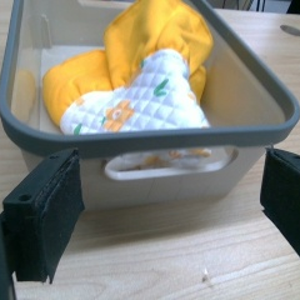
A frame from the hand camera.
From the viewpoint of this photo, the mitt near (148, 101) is 8 in away.
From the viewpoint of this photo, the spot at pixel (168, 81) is 8 in away.
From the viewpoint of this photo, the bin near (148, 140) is 6 in away.
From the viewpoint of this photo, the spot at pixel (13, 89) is 6 in away.
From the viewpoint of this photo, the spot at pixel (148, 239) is 8 in away.
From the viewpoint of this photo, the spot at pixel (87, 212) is 8 in away.
